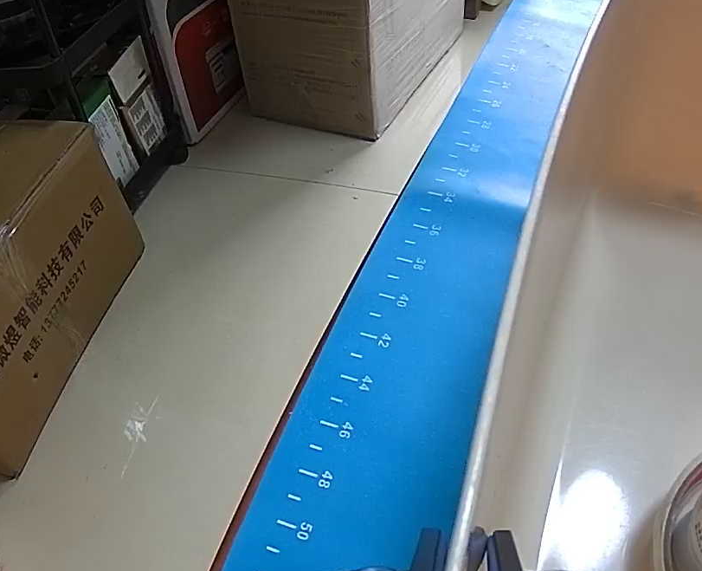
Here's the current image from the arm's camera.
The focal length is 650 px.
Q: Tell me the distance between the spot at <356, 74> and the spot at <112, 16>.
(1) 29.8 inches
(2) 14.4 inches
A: 2
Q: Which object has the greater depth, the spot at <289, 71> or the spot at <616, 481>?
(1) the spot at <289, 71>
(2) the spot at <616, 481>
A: 1
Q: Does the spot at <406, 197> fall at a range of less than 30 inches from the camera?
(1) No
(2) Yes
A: 2
